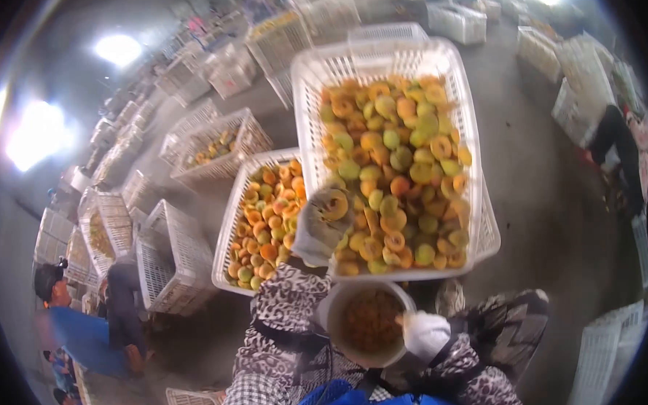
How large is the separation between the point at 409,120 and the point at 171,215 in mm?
1127

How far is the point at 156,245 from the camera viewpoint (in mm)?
1083

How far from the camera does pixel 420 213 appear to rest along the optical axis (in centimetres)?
46.7

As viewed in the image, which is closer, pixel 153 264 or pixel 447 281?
pixel 447 281

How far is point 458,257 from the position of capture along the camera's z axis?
41.9 cm

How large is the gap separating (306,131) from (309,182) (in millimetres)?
104

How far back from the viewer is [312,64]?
1.443 feet

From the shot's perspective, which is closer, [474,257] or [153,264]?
[474,257]

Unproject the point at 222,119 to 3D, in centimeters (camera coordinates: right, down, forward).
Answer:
(-66.8, -55.6, 130.4)

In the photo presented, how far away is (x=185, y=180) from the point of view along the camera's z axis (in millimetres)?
1083

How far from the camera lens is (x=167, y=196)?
1.524 m

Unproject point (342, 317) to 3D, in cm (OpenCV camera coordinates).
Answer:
(6.6, 41.0, 72.1)

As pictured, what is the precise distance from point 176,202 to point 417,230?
1.849m

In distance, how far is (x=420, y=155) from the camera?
0.443 metres

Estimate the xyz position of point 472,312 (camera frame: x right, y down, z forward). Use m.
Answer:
(0.355, 0.256, 0.399)

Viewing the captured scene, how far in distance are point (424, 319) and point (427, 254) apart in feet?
0.450

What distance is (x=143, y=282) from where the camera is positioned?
806mm

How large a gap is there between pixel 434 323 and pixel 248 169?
32.28 inches

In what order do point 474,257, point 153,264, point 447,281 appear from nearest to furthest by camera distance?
point 474,257, point 447,281, point 153,264

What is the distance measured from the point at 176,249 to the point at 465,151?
3.566ft

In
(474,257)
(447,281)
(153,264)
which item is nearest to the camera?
(474,257)

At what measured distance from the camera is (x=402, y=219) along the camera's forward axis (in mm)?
448
